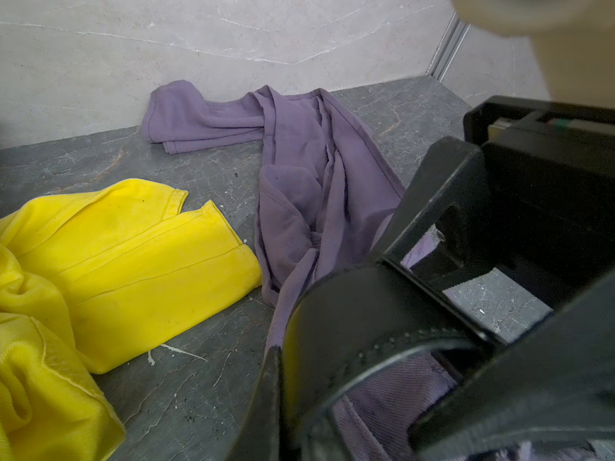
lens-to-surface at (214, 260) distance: 0.330 m
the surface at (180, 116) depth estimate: 0.424 m
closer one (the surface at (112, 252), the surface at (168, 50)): the surface at (112, 252)
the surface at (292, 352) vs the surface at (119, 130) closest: the surface at (292, 352)
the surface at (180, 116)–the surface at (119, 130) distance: 0.125 m
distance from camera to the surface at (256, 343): 0.292 m
